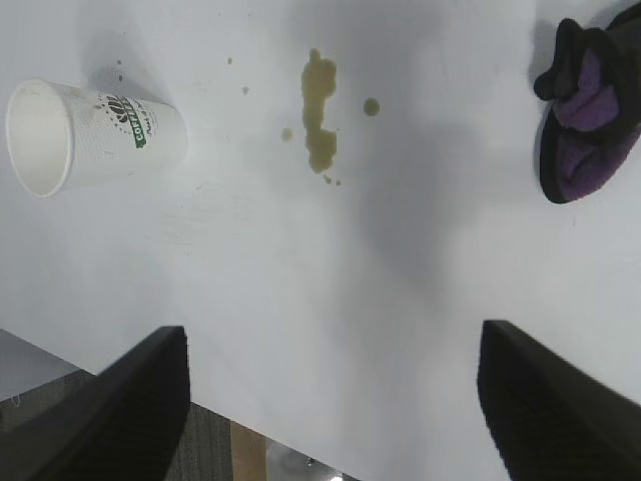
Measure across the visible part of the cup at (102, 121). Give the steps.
Real size ~ 12.3 cm
Edges: (8, 146), (166, 105)
Apparent size = sqrt((166 - 8)**2 + (146 - 105)**2) = 163 px
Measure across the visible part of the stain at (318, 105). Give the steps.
Real size ~ 8.4 cm
Edges: (318, 52), (318, 172)
Apparent size = 172 - 52 = 120 px
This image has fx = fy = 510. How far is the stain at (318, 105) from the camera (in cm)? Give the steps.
Distance from the camera = focal length * real size / apparent size = 510 * 8.4 / 120 = 35.7 cm
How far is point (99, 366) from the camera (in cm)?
56.3
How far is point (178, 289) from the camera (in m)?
0.476
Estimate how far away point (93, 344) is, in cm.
56.6
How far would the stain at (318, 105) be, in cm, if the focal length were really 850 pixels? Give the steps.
Distance from the camera = focal length * real size / apparent size = 850 * 8.4 / 120 = 59.5 cm
